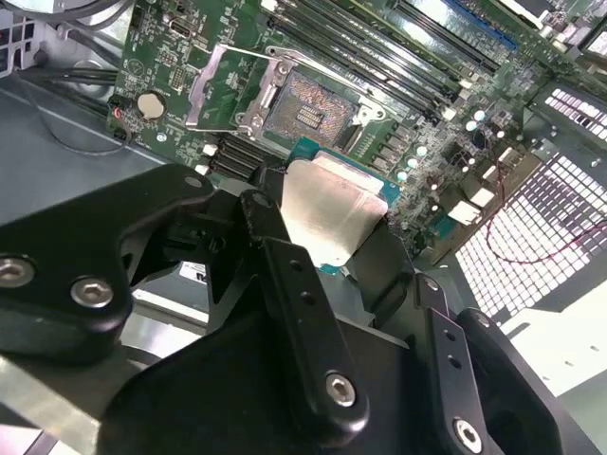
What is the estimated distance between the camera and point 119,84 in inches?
11.29

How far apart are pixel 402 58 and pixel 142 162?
0.217 metres

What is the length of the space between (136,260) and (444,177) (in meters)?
0.291

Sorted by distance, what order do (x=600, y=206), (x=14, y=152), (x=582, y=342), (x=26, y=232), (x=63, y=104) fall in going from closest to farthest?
(x=26, y=232), (x=600, y=206), (x=14, y=152), (x=63, y=104), (x=582, y=342)

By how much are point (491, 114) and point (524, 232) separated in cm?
9.6

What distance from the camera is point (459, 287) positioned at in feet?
1.000

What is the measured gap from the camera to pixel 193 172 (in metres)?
0.105

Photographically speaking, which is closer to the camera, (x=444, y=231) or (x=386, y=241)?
(x=386, y=241)

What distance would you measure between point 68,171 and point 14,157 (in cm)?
3.1

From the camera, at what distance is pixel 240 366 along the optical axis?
0.066 m

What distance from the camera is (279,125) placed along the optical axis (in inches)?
11.72

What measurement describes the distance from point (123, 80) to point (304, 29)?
0.142 meters

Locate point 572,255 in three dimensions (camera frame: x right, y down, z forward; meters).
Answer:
(0.166, 0.018, 0.228)

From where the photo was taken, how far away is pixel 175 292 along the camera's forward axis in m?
0.220

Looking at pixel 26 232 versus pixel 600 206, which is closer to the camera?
pixel 26 232

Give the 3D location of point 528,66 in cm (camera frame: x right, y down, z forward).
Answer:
(16.6, -11.6, 27.2)

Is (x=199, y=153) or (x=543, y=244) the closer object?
(x=543, y=244)

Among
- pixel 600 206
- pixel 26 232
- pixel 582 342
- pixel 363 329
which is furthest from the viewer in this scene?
pixel 582 342

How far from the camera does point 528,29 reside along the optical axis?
0.643 ft

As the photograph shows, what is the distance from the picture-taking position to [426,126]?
30.0cm

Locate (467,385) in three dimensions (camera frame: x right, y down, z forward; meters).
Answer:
(0.035, 0.034, 0.078)

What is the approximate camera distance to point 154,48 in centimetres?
27.1

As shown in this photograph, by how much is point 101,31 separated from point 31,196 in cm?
14.0
